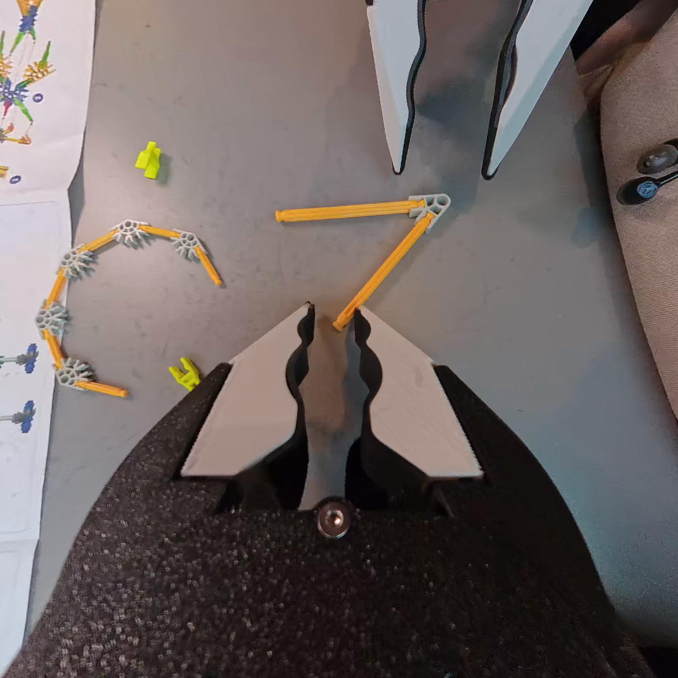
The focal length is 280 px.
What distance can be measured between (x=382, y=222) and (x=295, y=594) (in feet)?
0.556

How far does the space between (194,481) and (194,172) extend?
0.185m

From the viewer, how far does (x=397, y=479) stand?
7.0 cm

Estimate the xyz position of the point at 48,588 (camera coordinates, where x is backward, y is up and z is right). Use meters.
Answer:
(-0.135, -0.118, -0.138)

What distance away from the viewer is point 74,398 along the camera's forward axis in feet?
0.497

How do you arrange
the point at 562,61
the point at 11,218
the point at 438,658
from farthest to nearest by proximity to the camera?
the point at 562,61
the point at 11,218
the point at 438,658

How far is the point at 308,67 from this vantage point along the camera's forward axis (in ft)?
0.620

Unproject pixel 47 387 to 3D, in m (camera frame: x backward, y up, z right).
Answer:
(-0.152, -0.026, -0.156)

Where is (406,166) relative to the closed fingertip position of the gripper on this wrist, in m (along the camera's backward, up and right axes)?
(-0.023, 0.093, 0.042)

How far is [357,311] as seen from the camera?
138 millimetres

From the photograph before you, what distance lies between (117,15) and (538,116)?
0.293m

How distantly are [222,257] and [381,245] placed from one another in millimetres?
93

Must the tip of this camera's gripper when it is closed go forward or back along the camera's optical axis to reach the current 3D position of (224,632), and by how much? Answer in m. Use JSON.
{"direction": "back", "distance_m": 0.113}

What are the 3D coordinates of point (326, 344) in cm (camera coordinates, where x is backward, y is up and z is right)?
(-15.7, -0.3, -0.7)

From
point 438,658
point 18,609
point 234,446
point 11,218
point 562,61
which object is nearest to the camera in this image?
point 438,658

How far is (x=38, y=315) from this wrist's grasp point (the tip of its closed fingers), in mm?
164

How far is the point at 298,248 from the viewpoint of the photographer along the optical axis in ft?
0.548

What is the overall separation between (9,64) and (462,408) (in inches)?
13.40

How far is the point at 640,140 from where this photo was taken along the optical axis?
145 mm

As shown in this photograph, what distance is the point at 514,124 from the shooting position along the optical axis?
132 millimetres

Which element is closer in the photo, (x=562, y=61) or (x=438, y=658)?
(x=438, y=658)

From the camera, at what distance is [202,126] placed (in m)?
0.182

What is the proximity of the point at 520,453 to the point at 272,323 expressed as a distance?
12.7 centimetres

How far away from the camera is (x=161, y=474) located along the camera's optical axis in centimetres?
6.3

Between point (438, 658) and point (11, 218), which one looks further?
point (11, 218)

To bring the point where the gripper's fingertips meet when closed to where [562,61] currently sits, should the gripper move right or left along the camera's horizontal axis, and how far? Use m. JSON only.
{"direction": "right", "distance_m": 0.148}
